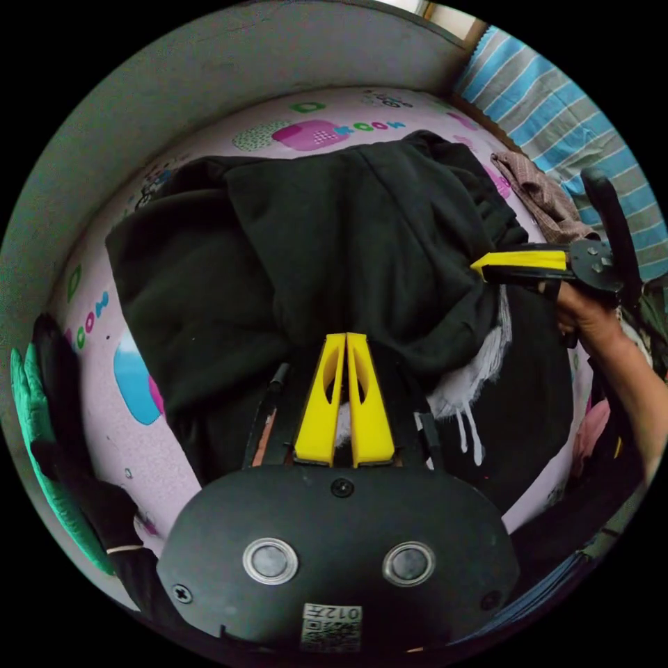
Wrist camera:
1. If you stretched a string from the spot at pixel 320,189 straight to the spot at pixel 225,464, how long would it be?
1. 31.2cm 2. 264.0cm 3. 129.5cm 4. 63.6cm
1
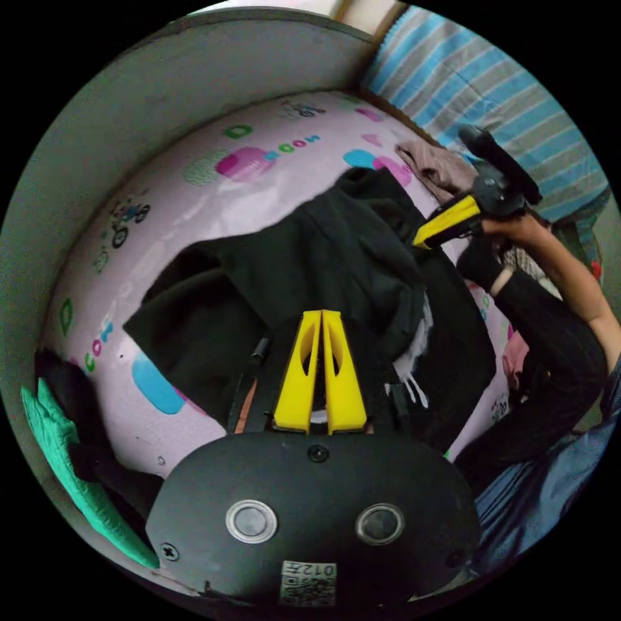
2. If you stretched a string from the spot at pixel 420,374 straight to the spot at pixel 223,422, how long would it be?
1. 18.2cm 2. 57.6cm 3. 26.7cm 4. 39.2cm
4
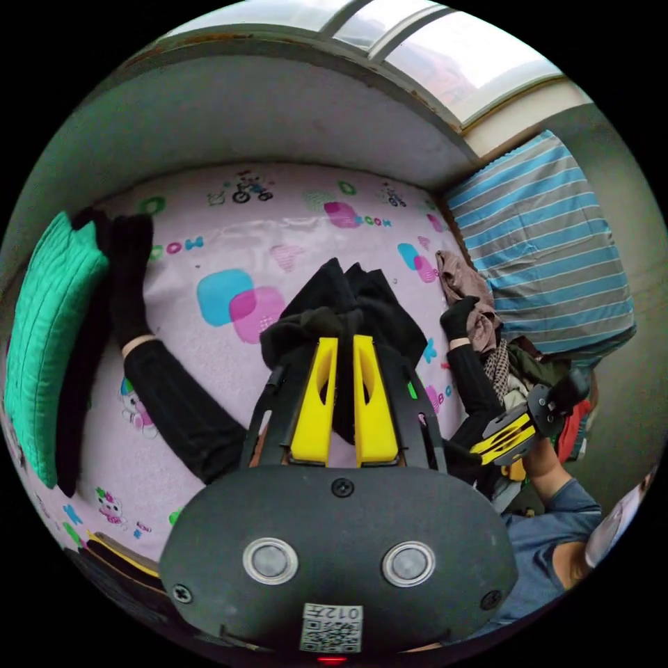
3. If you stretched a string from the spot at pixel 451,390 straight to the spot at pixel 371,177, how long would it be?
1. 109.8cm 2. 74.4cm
1
